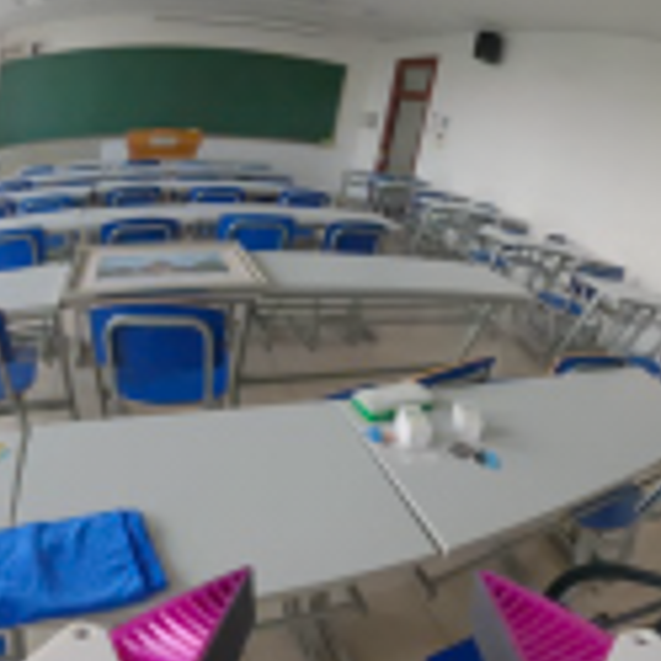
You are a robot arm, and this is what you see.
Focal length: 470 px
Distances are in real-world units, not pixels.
Between the spot at pixel [637, 413] and the spot at pixel [434, 66], the distance is 6353 millimeters.
The distance from the spot at pixel [151, 525] to the spot at pixel [93, 530] is 86 millimeters.
The spot at pixel [647, 509] sits deeper in the scene than the spot at pixel [93, 530], by 592 millimeters.
From the lens, the spot at pixel [418, 637] is about 1195 millimeters away.
The 3D distance between the spot at pixel [418, 637] and the spot at pixel [93, 141] comes to 6933 millimeters.
The spot at pixel [151, 525] appears at a camera distance of 567 millimeters.
The distance from the camera to the spot at pixel [637, 413] comes out to 1109 millimeters.
The distance from the camera to the spot at pixel [434, 66] is 5905 millimeters.
